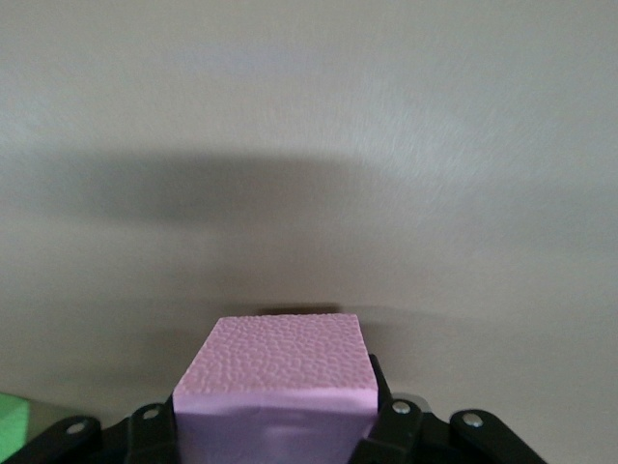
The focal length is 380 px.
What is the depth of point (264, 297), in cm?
17.9
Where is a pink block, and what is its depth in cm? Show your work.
Position in the image: (277, 389)
Opposite edges: (175, 389), (377, 389)
Size in pixels = 377 - 175 = 202 px
Physical size ~ 6.1 cm
Depth = focal length * physical size / size in pixels = 380 * 6.1 / 202 = 11.5 cm
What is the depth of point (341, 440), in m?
0.112
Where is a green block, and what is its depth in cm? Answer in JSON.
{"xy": [15, 434], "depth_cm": 18.7}
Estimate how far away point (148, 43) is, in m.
0.159
